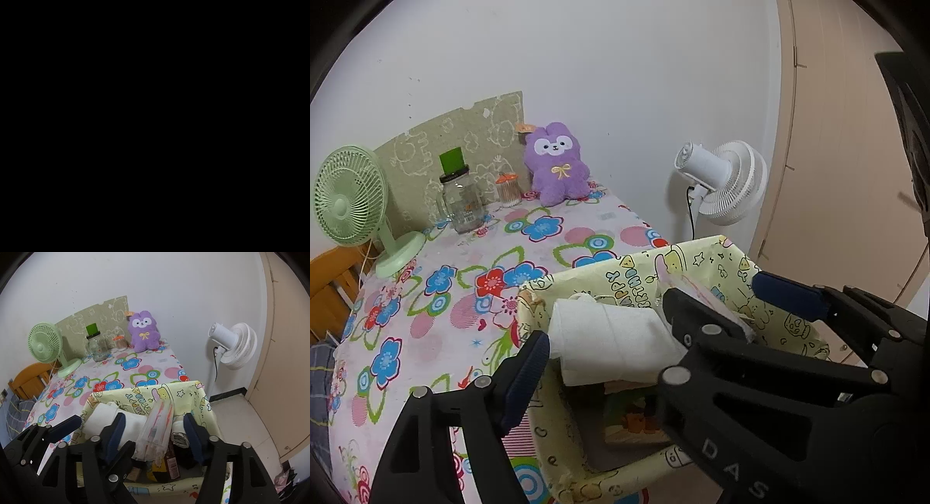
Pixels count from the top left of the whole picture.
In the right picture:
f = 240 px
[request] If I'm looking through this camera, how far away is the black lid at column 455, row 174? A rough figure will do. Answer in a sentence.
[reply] From the lens, the black lid at column 455, row 174 is about 36 centimeters away.
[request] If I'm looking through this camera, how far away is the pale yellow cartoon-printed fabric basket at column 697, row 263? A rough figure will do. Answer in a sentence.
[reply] From the lens, the pale yellow cartoon-printed fabric basket at column 697, row 263 is about 22 centimeters away.
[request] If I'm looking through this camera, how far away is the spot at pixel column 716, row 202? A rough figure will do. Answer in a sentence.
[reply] From the lens, the spot at pixel column 716, row 202 is about 65 centimeters away.
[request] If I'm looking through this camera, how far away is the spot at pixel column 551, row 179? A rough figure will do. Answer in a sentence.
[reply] From the lens, the spot at pixel column 551, row 179 is about 47 centimeters away.
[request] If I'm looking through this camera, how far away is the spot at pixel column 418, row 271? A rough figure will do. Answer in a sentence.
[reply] From the lens, the spot at pixel column 418, row 271 is about 35 centimeters away.
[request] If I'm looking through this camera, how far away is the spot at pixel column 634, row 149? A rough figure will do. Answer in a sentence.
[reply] From the lens, the spot at pixel column 634, row 149 is about 66 centimeters away.
